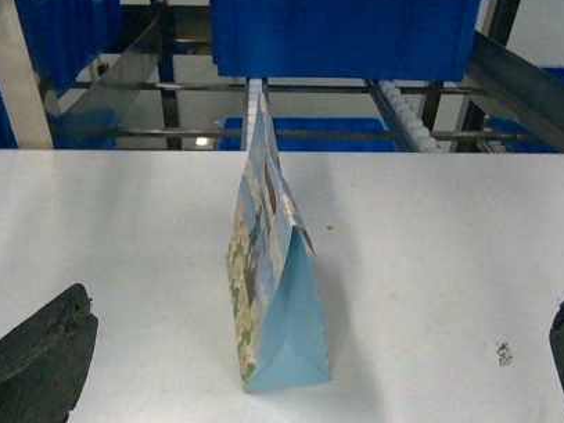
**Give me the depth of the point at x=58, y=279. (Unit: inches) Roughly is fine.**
17 inches

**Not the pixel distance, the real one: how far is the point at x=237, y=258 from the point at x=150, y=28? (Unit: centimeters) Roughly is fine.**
76 centimeters

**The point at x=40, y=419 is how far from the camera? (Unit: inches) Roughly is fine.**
3 inches

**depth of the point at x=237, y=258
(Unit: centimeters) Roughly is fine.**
41 centimeters

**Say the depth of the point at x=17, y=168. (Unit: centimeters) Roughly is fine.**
52 centimeters

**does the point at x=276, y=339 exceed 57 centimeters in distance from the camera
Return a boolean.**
False

